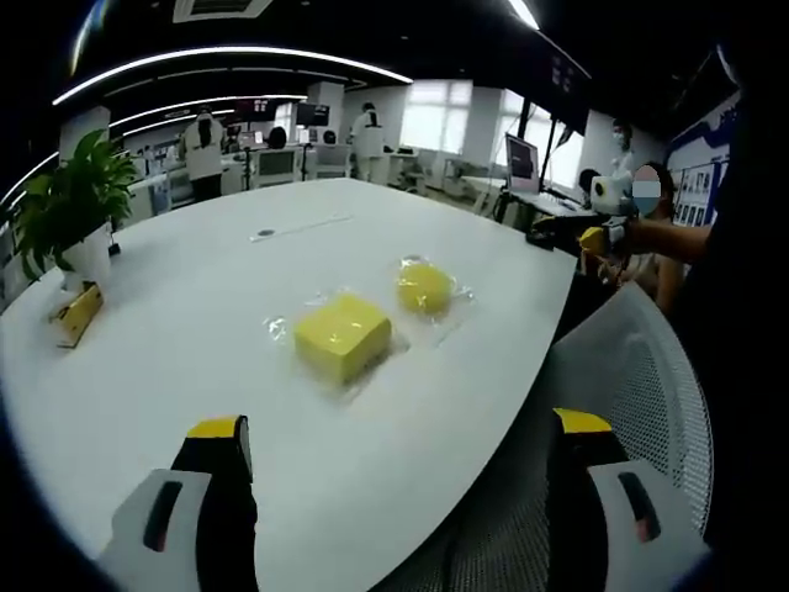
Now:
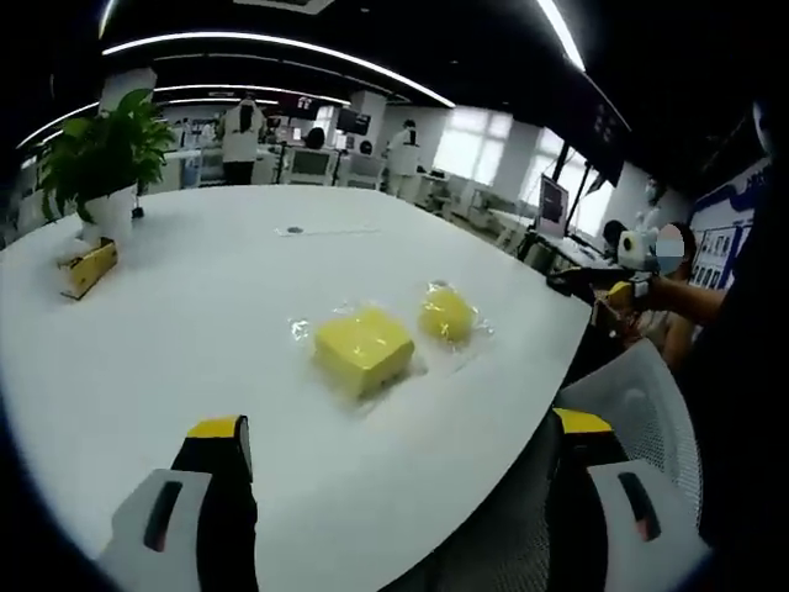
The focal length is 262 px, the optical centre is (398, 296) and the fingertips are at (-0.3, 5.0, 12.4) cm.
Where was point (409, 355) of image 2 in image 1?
[389, 334]
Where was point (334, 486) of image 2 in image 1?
[329, 476]
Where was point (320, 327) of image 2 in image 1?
[297, 323]
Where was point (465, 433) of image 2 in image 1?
[455, 403]
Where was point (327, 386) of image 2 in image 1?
[311, 378]
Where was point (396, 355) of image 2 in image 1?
[373, 336]
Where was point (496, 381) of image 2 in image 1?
[482, 346]
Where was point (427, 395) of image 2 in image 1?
[412, 371]
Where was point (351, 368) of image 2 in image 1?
[329, 356]
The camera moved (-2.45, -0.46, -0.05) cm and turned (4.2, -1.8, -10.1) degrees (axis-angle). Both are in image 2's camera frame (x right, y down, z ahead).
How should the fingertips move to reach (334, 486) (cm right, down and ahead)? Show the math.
Match in image 1: (329, 476)
Lens distortion: too large to triangulate
Depth by eye ≈ 15.9 cm
Right of the camera ≈ -5.0 cm
Down from the camera ≈ 14.8 cm
From the fingertips = (right, down, depth) − fingertips = (-5.0, 14.8, 15.9) − (-0.3, 5.0, 12.4) = (-4.7, 9.8, 3.5) cm
If I closed now, would that point be between the fingertips? no
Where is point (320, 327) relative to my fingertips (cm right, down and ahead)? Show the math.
Match in image 1: (297, 323)
Lens distortion: too large to triangulate
Depth by eye ≈ 25.9 cm
Right of the camera ≈ -8.0 cm
Down from the camera ≈ 3.2 cm
From the fingertips = (right, down, depth) − fingertips = (-8.0, 3.2, 25.9) − (-0.3, 5.0, 12.4) = (-7.7, -1.8, 13.5) cm
If I closed now, would that point be between the fingertips? no
